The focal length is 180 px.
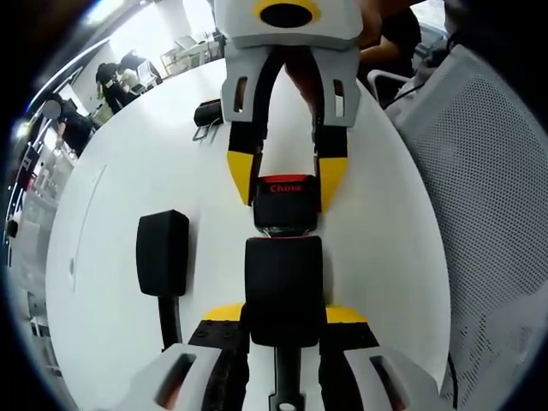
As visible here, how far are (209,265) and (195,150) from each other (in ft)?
0.49

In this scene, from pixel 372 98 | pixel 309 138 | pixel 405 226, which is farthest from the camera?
pixel 372 98

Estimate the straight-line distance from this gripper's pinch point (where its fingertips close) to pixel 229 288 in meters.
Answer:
0.05

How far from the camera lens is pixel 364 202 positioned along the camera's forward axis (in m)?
0.15

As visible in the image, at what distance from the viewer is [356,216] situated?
149mm

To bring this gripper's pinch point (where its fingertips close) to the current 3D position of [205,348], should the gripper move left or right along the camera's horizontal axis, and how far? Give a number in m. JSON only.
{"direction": "left", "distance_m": 0.034}

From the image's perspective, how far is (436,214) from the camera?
0.16 m

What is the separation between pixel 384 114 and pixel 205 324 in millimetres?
304

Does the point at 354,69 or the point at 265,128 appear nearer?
the point at 354,69

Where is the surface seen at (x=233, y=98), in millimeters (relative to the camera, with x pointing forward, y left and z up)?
(104, 34, 84)

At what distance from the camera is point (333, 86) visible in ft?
0.31

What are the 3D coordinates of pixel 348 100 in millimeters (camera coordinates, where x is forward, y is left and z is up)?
(99, -45, 80)

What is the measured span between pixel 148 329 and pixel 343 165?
238 mm

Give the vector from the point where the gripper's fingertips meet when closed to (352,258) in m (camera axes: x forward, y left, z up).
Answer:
(0.020, -0.053, 0.026)

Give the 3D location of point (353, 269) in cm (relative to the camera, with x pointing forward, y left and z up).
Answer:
(13.2, -5.6, -4.1)

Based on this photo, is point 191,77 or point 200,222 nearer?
point 200,222

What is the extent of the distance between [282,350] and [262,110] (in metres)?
0.17

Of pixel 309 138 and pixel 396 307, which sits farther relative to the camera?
pixel 309 138

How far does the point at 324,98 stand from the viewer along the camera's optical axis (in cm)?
10.1

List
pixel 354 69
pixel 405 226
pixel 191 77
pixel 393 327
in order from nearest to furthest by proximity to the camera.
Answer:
pixel 354 69 → pixel 393 327 → pixel 405 226 → pixel 191 77

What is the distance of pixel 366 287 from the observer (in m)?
0.13

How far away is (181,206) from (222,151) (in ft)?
0.26

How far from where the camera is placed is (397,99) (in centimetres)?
20.1

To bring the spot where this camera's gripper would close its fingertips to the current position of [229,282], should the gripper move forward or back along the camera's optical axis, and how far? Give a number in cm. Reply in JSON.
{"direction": "forward", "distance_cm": 2.2}

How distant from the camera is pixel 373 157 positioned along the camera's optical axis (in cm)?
17.2

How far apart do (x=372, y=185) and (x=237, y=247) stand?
138 millimetres

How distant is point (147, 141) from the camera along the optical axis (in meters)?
0.24
